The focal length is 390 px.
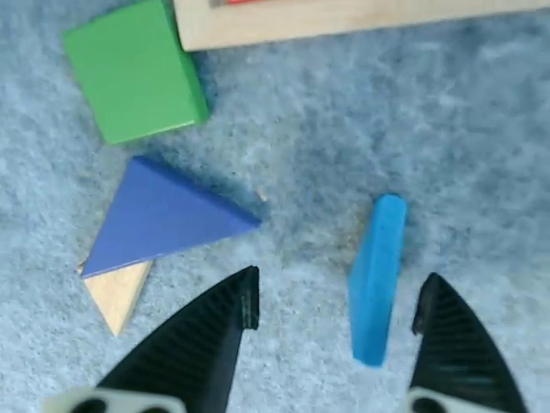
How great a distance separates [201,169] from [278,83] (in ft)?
0.126

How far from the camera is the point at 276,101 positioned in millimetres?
116

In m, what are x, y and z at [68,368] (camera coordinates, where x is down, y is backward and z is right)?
(0.077, -0.185, -0.103)

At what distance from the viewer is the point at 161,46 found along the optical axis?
0.108 meters

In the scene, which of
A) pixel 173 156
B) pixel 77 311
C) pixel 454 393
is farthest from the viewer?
pixel 77 311

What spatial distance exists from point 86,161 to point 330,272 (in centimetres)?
9.5

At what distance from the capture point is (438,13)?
0.092 m

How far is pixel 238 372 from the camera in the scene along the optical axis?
15.9 cm

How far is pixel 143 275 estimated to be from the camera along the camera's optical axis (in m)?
0.147

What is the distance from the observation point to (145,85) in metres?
0.113

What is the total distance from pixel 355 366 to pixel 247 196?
7.4 centimetres

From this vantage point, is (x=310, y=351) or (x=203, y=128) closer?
(x=203, y=128)

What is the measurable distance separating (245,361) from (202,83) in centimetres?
10.7

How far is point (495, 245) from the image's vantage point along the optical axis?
116mm

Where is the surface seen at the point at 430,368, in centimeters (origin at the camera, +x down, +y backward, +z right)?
(3.5, -8.5, 3.2)

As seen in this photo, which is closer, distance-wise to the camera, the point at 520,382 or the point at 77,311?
the point at 520,382

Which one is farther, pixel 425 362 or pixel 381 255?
pixel 381 255

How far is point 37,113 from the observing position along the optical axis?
0.135m

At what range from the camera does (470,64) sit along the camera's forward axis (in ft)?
0.330

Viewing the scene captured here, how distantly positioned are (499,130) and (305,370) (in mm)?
107

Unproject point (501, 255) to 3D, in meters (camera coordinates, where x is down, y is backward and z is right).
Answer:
(0.015, -0.116, 0.065)

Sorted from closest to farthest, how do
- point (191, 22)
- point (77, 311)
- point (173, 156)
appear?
point (191, 22) < point (173, 156) < point (77, 311)

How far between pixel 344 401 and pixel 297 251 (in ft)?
0.214
